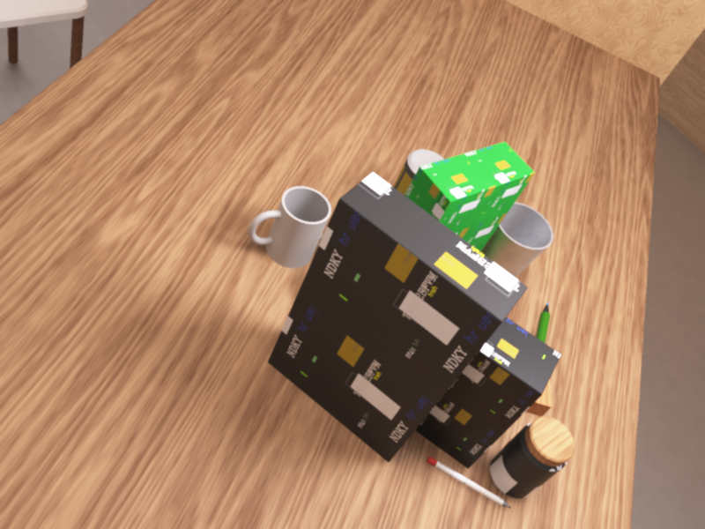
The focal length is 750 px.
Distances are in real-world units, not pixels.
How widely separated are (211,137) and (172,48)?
0.21 m

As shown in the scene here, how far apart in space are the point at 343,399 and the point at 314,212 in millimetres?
275

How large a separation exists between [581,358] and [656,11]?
0.95 m

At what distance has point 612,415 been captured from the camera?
1.03 meters

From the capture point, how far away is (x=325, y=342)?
0.82 meters

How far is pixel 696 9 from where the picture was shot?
1.61 metres

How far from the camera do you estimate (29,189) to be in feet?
3.14

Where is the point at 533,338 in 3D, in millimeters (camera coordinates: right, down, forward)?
(198, 80, 818)

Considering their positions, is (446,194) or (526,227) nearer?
(446,194)

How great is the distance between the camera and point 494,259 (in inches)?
42.40

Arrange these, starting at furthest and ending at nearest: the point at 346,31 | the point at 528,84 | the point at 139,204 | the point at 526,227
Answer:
the point at 528,84, the point at 346,31, the point at 526,227, the point at 139,204

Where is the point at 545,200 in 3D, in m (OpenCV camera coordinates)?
(0.334, -0.110, 1.293)

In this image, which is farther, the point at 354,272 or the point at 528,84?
the point at 528,84

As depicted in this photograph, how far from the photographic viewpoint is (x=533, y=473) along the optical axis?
84.4 centimetres

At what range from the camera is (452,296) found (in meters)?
0.68

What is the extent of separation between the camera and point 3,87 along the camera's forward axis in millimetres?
2230

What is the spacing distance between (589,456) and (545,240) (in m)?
0.30
